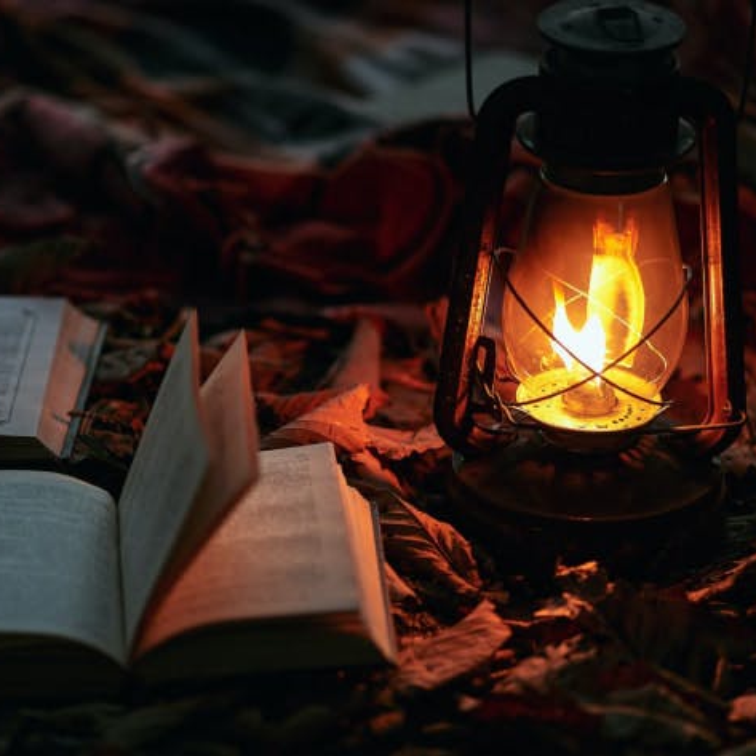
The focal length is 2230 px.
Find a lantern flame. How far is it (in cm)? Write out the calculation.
Location: (603, 306)
Opposite edges: (584, 376), (628, 222)
Size in the image = √((628 - 584)² + (376 - 222)²) = 160 px
Actual size ≈ 7.8 cm
Distance = focal length · actual size / size in the image = 2230 · 7.8 / 160 = 108.7 cm
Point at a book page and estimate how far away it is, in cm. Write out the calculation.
Location: (162, 478)
Opposite edges: (127, 641), (194, 312)
Size in the image = √((194 - 127)² + (641 - 312)²) = 336 px
Actual size ≈ 15.1 cm
Distance = focal length · actual size / size in the image = 2230 · 15.1 / 336 = 100.2 cm
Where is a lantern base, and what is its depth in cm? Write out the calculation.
Location: (590, 504)
Opposite edges: (453, 497), (718, 513)
Size in the image = √((718 - 453)² + (513 - 497)²) = 265 px
Actual size ≈ 13.1 cm
Distance = focal length · actual size / size in the image = 2230 · 13.1 / 265 = 110.2 cm
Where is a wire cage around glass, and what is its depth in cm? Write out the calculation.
Location: (592, 307)
Opposite edges: (576, 441), (601, 176)
Size in the image = √((601 - 576)² + (441 - 176)²) = 266 px
Actual size ≈ 13.0 cm
Distance = focal length · actual size / size in the image = 2230 · 13.0 / 266 = 109.0 cm
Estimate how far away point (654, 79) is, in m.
1.008
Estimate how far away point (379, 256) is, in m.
1.440
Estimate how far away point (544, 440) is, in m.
1.124
